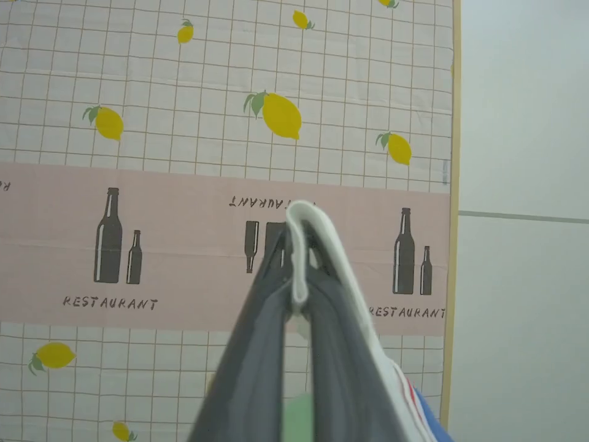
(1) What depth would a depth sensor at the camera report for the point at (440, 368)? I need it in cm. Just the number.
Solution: 64.6
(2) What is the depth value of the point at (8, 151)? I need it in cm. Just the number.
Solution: 52.6
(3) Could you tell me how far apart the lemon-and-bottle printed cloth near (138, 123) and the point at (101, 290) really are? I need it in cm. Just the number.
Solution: 32.8
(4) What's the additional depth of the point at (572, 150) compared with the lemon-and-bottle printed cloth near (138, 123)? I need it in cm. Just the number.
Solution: 35.0
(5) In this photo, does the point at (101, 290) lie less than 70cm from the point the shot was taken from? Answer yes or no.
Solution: yes
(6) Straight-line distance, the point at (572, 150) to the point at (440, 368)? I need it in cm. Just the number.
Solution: 80.7
